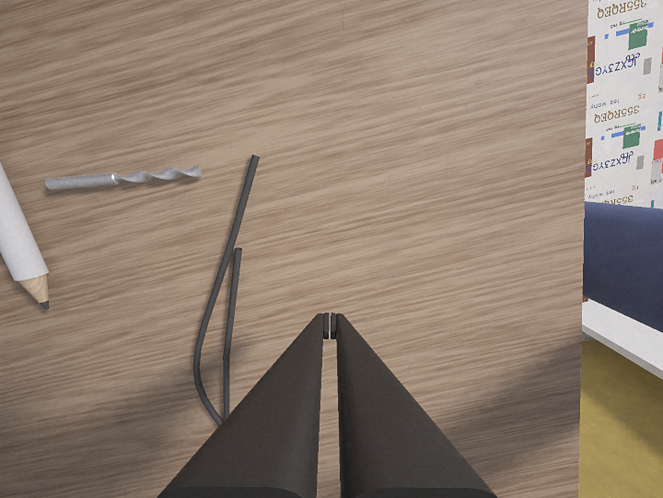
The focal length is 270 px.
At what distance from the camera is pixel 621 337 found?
1002 mm

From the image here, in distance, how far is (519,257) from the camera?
165 mm

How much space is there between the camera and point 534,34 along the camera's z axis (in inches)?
5.26

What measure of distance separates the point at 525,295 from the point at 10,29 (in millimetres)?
315

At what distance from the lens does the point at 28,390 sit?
0.600 feet

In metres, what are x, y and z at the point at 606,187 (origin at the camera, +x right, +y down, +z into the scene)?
(1.139, -0.254, 1.101)

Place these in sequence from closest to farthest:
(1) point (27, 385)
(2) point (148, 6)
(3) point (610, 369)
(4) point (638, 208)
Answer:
1. (2) point (148, 6)
2. (1) point (27, 385)
3. (4) point (638, 208)
4. (3) point (610, 369)

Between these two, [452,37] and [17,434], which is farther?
[17,434]

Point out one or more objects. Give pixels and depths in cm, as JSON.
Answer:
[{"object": "marker", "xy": [20, 245], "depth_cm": 14.5}]

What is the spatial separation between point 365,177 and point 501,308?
124 mm

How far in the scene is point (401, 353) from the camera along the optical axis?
0.18m

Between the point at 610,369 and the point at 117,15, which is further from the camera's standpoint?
the point at 610,369

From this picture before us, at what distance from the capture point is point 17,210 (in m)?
0.14

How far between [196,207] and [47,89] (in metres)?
0.09

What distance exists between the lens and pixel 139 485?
20.9cm

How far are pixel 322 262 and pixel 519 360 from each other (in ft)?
0.51

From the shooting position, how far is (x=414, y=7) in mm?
130

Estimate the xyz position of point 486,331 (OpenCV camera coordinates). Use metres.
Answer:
(0.105, 0.056, 0.179)
